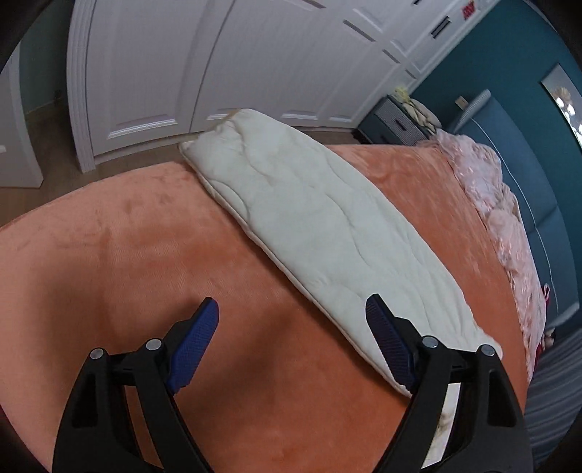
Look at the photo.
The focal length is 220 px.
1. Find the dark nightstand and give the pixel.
(396, 125)
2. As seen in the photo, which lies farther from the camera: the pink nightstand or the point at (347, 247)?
Not in frame.
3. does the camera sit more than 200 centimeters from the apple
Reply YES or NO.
Not in this picture.
